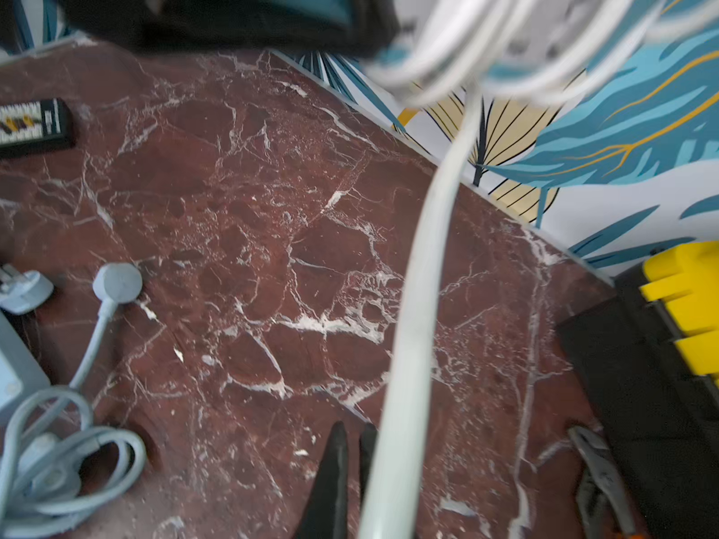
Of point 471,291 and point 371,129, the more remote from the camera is point 371,129.
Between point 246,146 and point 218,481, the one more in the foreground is point 218,481.
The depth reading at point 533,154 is 419 mm.
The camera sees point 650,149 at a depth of 347 mm.
